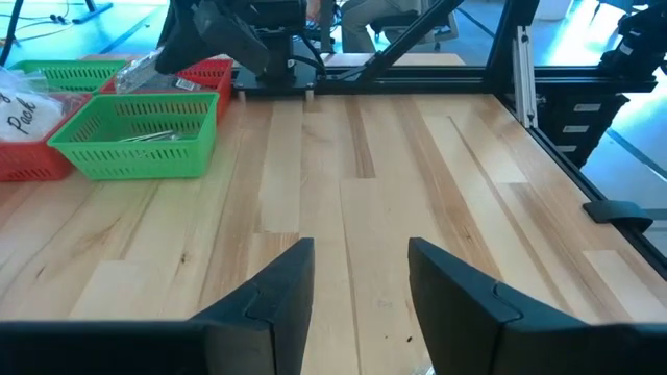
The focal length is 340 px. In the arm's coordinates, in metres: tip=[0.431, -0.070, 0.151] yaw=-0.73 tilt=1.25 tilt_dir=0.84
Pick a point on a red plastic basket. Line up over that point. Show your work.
Red plastic basket: pixel (33, 161)
Going straight down, the gripper lands: below the picture
Offset right in the picture ≈ -0.331 m
Offset up in the picture ≈ 0.221 m
Picture right, in the arm's axes = (cos(yaw), sin(yaw)) = (cos(-0.73), sin(-0.73)) = (0.745, -0.667)
Picture up, in the arm's axes = (-sin(yaw), cos(yaw)) = (0.667, 0.745)
Move = offset right × picture right + offset up × picture up = -0.331 × (0.745, -0.667) + 0.221 × (0.667, 0.745) = (-0.099, 0.385) m
New position = tip + move = (0.431, -0.070) + (-0.099, 0.385) = (0.332, 0.315) m
Length of the move = √((-0.099)² + 0.385²) = 0.398 m
Already lined up (within 0.02 m)? 0.398 ≥ 0.02, so no
